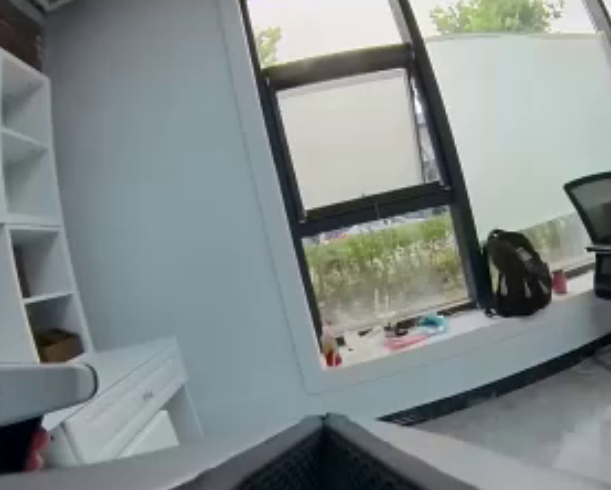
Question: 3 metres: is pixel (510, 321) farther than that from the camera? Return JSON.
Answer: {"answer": false}

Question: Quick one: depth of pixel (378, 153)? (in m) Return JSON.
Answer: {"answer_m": 1.79}

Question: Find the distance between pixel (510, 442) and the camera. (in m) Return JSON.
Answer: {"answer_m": 1.08}

